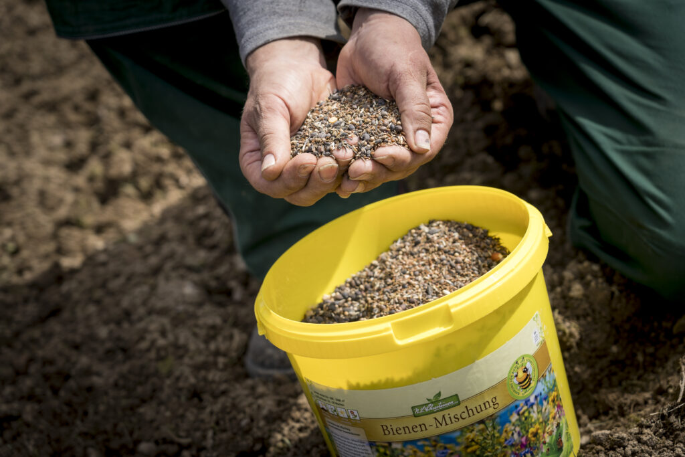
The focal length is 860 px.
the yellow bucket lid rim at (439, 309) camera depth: 0.675 metres
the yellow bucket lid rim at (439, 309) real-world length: 0.225 metres
